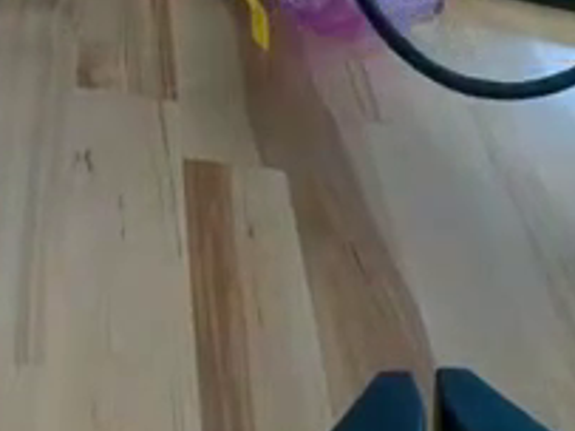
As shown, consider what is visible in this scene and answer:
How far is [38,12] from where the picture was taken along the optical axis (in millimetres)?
440

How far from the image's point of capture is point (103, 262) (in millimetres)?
327

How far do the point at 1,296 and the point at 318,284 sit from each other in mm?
114

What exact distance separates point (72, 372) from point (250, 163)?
13.9 cm

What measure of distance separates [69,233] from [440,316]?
0.465ft

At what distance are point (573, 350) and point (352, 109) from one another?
0.16 meters

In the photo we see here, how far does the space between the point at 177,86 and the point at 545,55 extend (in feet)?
0.82

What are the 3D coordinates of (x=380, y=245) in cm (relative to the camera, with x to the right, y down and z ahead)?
(3.9, 1.3, 37.7)

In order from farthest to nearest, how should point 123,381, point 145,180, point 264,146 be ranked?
point 264,146, point 145,180, point 123,381

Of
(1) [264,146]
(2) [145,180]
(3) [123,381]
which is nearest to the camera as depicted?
(3) [123,381]

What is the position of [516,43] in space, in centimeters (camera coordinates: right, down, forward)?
(14.1, -10.4, 56.0)

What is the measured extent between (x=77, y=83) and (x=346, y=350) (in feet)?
0.56

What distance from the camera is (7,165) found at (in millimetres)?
353

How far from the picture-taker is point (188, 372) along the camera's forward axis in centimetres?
29.9

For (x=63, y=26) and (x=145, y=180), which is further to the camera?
(x=63, y=26)

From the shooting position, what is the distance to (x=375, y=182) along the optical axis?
1.343 ft

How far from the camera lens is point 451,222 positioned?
40.3 cm

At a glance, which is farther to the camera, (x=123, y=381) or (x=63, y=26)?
(x=63, y=26)

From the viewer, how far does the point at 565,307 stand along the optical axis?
0.38 m

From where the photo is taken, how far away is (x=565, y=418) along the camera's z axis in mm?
328

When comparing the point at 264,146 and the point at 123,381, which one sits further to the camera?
the point at 264,146

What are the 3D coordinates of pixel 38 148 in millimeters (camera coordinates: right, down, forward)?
(-96, -25, 364)

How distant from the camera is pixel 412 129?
1.485 feet
